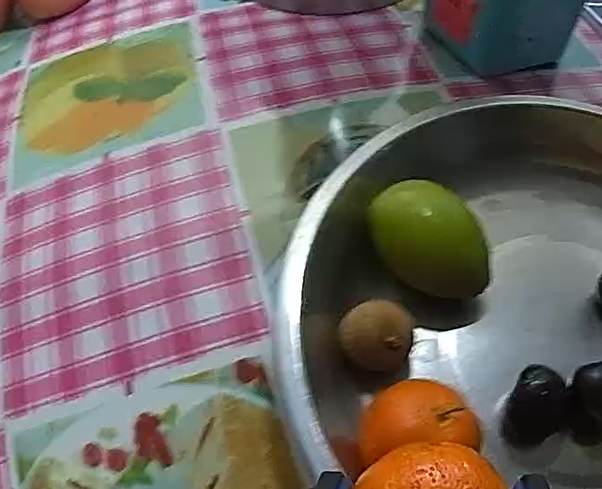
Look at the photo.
Input: What's the depth to the point at (220, 100), in cm? Round it. Number only.
Output: 30
Input: What's the depth to the point at (424, 296), in cm? Round it. Number only.
Output: 22
Input: What's the depth to the point at (555, 162), in cm? Round it. Number only.
Output: 25
